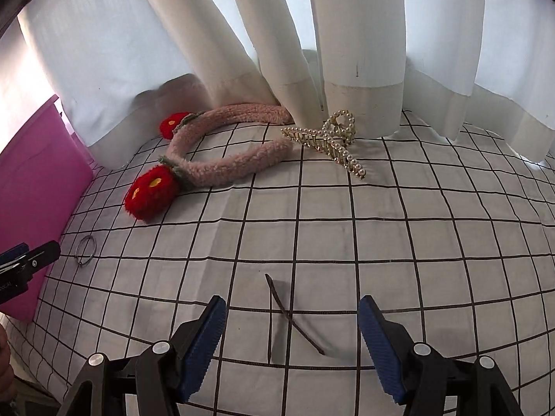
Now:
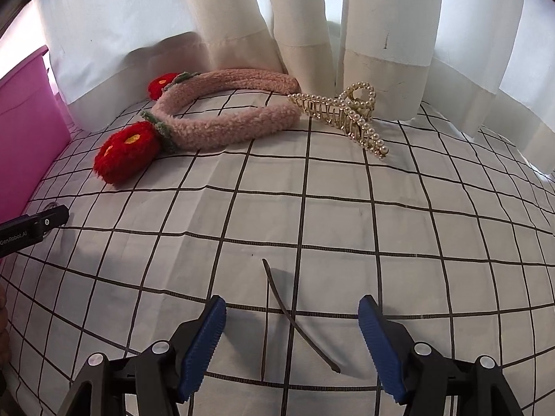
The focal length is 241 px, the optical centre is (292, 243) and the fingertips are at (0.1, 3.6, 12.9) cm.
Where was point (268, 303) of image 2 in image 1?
[271, 306]
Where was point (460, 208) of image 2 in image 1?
[436, 214]
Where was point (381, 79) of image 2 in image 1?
[358, 104]
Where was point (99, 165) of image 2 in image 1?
[130, 206]
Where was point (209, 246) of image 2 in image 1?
[227, 266]
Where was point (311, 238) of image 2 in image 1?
[303, 254]
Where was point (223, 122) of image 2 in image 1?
[228, 164]
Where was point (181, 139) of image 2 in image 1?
[195, 180]
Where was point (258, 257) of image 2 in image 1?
[263, 272]
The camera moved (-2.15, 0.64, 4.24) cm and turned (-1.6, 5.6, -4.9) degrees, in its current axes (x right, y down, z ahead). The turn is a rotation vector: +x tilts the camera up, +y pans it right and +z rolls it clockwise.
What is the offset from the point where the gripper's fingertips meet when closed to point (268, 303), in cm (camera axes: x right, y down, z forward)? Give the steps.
Match in image 1: (271, 306)
Lens distortion: small
With the camera's turn undone = (271, 306) rotated by (1.6, -5.6, 4.9) degrees = (242, 297)
Parallax in x = 242 − 268 = -26 px
Pixels from centre = 242 − 292 = -50 px
Depth = (focal length × move right − pixels from centre × move ahead) / parallax = (241 × (-2.15) − (-50) × 4.24) / (-26) = (-518.15 − (-212)) / (-26) = -306.15 / (-26) = 11.8 cm
Right of the camera = (x − centre x) × depth / focal length = (268 − 292) × 11.8 / 241 = -1.2 cm
Down from the camera = (y − centre y) × depth / focal length = (303 − 243) × 11.8 / 241 = 2.9 cm
From the fingertips = (right, down, depth) − fingertips = (-1.2, 2.9, 11.8) − (0.1, 3.6, 12.9) = (-1.3, -0.7, -1.1) cm
Would closing now pinch that exact spot? yes
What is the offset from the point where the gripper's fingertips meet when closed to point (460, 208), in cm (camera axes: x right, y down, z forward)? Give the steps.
Match in image 1: (436, 214)
Lens distortion: too large to triangulate
Estimated depth ≈ 15.7 cm
Right of the camera ≈ 13.5 cm
Down from the camera ≈ -2.8 cm
From the fingertips = (right, down, depth) − fingertips = (13.5, -2.8, 15.7) − (0.1, 3.6, 12.9) = (13.4, -6.4, 2.8) cm
Would closing now pinch that exact spot? no
